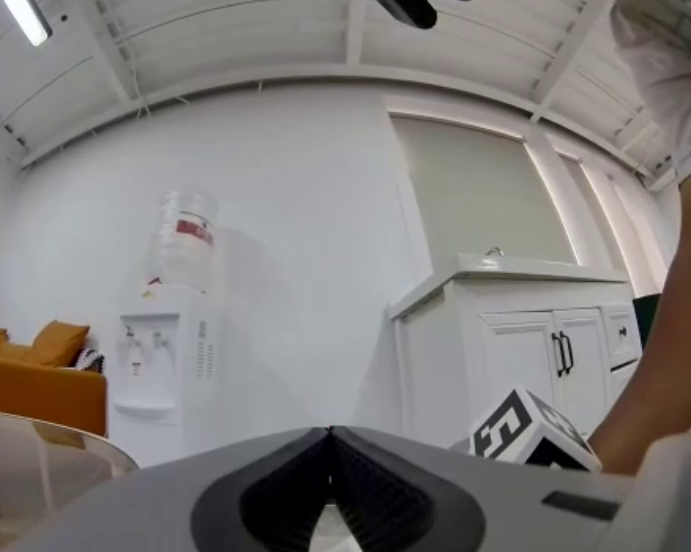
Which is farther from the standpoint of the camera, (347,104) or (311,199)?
(347,104)

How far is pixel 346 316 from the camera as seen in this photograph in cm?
101.2

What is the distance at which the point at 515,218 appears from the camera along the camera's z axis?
158.9cm

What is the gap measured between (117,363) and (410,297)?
1043 millimetres

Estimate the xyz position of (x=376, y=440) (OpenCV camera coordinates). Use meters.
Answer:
(0.013, 0.066, 0.082)

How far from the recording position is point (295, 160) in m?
1.37

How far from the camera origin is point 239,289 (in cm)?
101.7

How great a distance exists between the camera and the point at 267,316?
3.217 feet

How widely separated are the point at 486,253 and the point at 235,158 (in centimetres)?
167.9

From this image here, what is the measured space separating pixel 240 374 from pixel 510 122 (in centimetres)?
302.9

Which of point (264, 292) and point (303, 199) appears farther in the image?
point (303, 199)

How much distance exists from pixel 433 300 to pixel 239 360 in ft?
2.58

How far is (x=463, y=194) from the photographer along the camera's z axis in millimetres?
1591

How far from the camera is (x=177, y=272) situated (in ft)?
2.56

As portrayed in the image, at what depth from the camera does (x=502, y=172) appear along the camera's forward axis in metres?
1.78

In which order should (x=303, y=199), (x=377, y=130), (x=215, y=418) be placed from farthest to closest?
1. (x=377, y=130)
2. (x=303, y=199)
3. (x=215, y=418)

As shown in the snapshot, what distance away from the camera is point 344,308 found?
3.364 feet

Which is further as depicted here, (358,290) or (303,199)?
(303,199)

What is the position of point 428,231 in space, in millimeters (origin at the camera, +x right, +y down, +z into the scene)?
(498, -276, 1410)

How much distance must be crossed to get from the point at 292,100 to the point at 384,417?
2.20 meters

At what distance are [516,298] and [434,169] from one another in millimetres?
1374

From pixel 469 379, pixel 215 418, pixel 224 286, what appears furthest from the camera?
pixel 224 286

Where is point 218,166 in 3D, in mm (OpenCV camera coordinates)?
(-775, -704, 1323)
